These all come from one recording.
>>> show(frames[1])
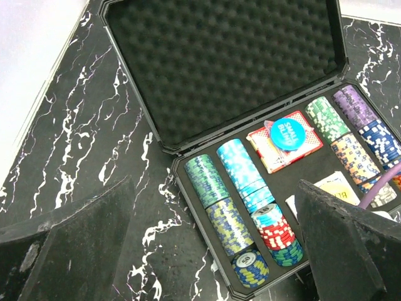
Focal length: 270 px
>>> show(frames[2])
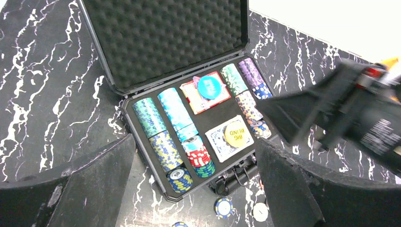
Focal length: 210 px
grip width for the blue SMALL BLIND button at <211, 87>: 4.9cm.
